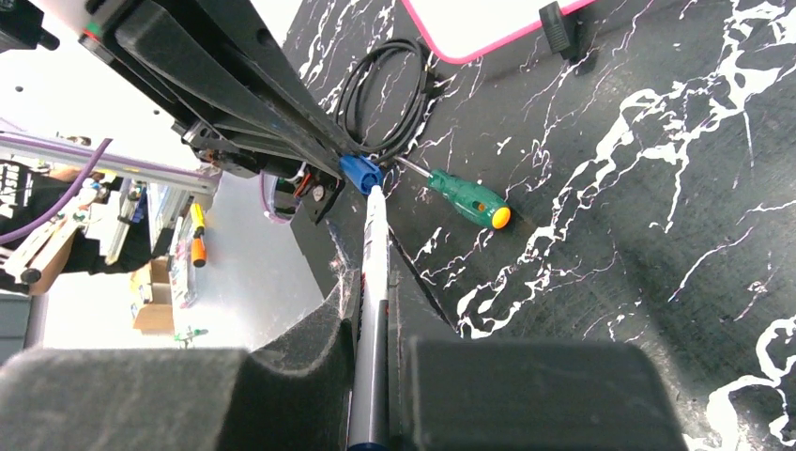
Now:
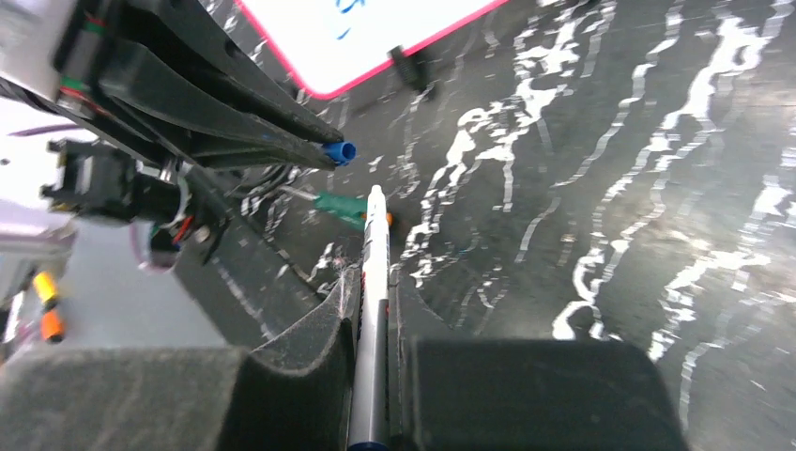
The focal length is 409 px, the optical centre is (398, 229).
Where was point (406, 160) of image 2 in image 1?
[541, 146]
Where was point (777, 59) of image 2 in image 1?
out of view
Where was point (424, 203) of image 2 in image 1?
[555, 202]
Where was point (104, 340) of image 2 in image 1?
[233, 273]
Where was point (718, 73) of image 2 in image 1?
out of view
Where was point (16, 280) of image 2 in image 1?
[179, 205]
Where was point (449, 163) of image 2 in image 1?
[597, 158]
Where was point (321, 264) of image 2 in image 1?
[427, 248]
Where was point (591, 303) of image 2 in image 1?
[776, 385]
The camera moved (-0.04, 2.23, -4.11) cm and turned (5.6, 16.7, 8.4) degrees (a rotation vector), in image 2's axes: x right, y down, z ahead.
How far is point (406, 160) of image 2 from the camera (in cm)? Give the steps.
Match in image 1: (541, 146)
Lens distortion: small
Without the rotation = (541, 146) rotated by (-5.6, -16.7, -8.4) degrees = (406, 180)
Shift in y = 180 − 160 = 20 px
Pixels from centre = 180 − 229 = -49 px
Depth = (focal length × move down − pixels from centre × move ahead) / shift = (409 × 2.23 − (-49) × (-4.11)) / 20 = (912.07 − 201.39) / 20 = 710.68 / 20 = 35.5 cm
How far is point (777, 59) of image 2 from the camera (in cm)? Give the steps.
Match in image 1: out of view, so can't triangulate
Depth by eye ≈ 23.4 cm
